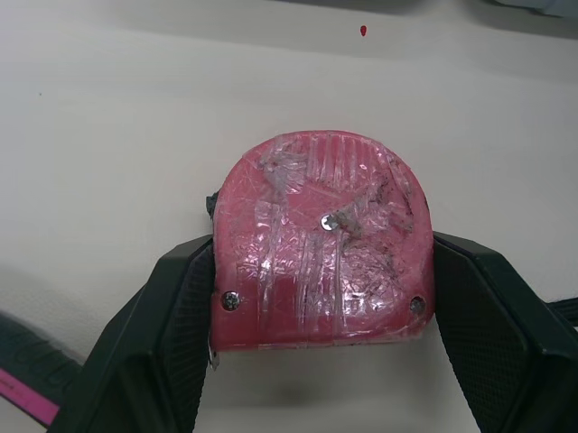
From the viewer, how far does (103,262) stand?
0.312 ft

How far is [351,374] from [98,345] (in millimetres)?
57

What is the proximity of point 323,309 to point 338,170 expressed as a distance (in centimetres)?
3.6

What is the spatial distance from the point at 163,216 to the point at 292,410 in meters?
0.059

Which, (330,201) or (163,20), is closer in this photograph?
(330,201)

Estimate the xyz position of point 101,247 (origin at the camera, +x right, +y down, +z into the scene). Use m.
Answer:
(-0.052, 0.009, 0.096)

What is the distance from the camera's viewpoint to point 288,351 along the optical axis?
0.290 feet

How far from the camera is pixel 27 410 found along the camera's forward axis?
7.1cm

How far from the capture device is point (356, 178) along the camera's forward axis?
0.094 meters

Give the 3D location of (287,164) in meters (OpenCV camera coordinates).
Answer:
(-0.001, -0.013, 0.095)

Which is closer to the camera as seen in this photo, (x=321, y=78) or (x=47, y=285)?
(x=47, y=285)

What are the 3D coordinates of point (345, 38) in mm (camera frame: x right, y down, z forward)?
(19, -61, 122)

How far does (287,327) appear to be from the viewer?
81 mm

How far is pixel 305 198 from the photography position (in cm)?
9.1

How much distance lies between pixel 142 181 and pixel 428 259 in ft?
0.263

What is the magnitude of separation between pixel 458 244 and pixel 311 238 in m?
0.034

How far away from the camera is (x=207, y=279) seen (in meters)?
0.083

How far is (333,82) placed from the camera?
11.5 cm

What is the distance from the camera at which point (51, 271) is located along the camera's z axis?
9.5 centimetres

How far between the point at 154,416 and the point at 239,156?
6.7 centimetres
